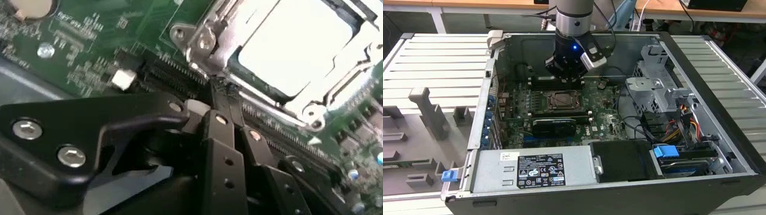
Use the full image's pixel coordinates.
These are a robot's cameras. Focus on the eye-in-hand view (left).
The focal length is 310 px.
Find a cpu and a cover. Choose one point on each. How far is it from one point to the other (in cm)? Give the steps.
Cpu: pixel (297, 39), depth ≈ 14.3 cm
Cover: pixel (218, 23), depth ≈ 14.3 cm
Offset in the image plane ≈ 3.7 cm
Depth offset = 14.3 - 14.3 = 0.0 cm
Total distance = sqrt(offset in the image plane^2 + depth offset^2) = sqrt(3.7^2 + 0.0^2) = 3.7 cm
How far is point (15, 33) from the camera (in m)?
0.153
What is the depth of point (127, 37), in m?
0.153
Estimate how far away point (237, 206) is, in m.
0.076
